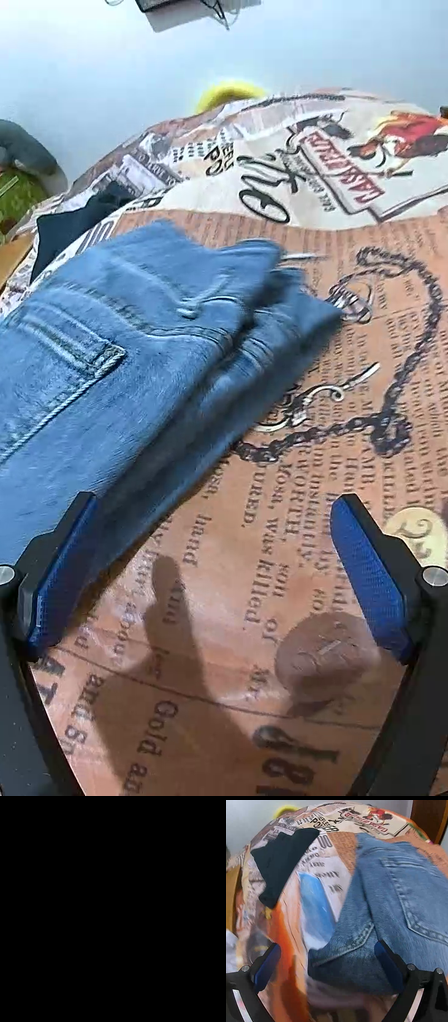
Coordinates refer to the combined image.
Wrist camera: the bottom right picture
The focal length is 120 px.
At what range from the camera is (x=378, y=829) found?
38.1 centimetres

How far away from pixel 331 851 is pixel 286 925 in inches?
7.85

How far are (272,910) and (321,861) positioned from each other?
0.607 feet

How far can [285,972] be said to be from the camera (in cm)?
14.1

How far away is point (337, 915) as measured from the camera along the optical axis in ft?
0.512

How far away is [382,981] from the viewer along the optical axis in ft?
0.295

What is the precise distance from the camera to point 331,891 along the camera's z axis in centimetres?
18.8

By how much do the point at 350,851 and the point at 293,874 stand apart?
150 millimetres

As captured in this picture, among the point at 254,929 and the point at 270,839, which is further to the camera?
the point at 270,839

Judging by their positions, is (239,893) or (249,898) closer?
(249,898)

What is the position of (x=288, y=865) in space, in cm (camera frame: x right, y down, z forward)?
(-12.4, -12.0, 26.9)

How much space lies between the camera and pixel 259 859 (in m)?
0.349

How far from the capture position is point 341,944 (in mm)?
121

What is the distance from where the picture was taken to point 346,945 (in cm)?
11.8

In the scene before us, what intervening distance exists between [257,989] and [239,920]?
1.478 feet

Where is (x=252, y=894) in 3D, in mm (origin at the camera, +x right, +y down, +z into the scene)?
(-288, -58, 317)

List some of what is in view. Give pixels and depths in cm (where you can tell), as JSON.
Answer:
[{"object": "dark folded garment", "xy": [283, 861], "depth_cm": 29.9}, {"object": "jeans", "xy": [403, 902]}]

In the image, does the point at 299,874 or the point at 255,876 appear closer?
the point at 299,874
